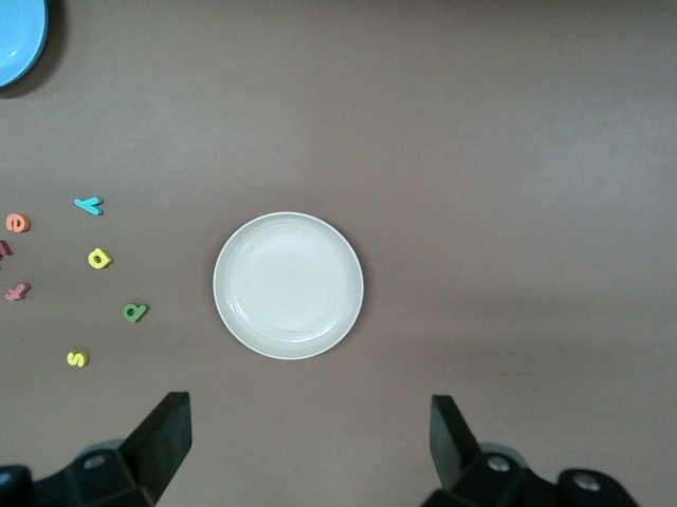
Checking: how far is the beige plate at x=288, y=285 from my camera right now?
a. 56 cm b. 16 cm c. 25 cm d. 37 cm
a
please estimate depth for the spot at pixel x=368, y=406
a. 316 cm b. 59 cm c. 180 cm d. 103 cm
b
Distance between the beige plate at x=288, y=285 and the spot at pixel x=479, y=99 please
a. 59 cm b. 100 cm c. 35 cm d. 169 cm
c
